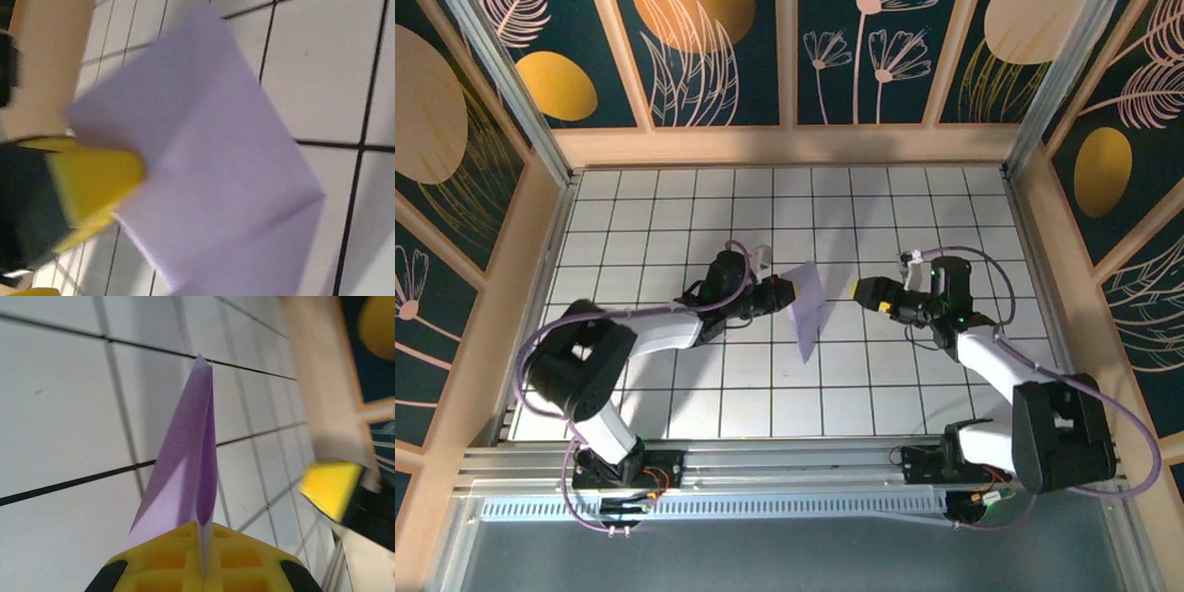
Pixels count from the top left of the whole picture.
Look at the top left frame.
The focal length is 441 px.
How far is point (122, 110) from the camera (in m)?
0.20
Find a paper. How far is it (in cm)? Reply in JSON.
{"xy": [212, 196], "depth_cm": 19.7}
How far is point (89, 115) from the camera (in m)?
0.21
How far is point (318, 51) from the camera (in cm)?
26.9
